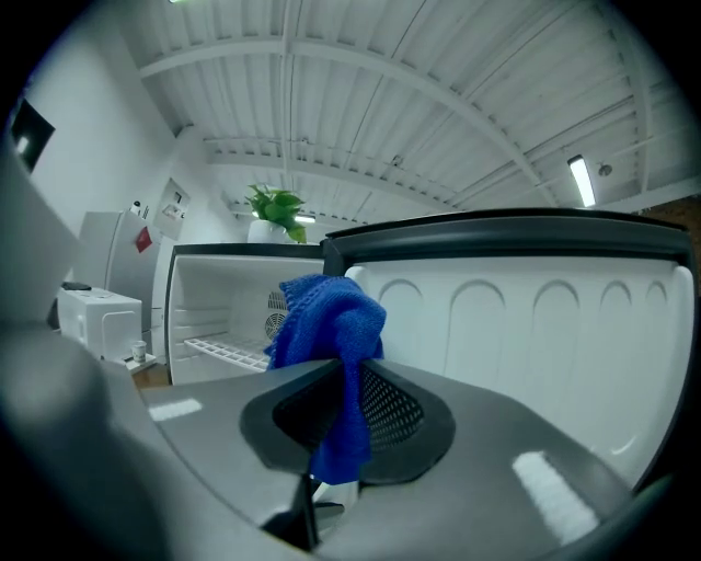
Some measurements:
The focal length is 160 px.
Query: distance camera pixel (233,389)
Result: It's 5.3 cm away.
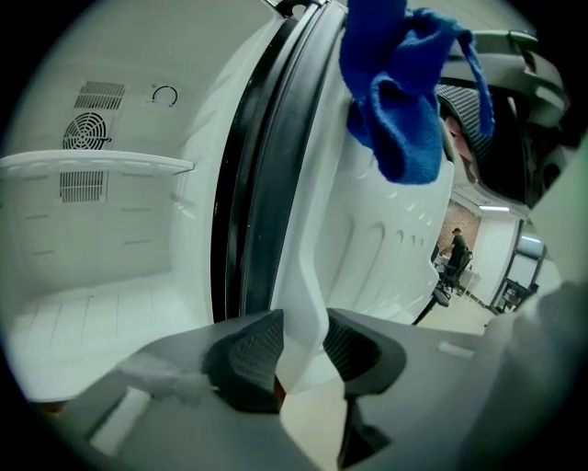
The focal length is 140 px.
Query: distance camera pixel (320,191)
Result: It's 8.0 cm away.
